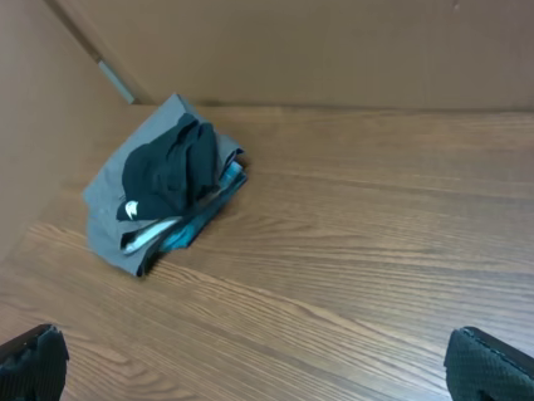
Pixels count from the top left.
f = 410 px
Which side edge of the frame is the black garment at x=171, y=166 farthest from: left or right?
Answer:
right
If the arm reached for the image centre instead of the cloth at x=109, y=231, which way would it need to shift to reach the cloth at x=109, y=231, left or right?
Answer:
left
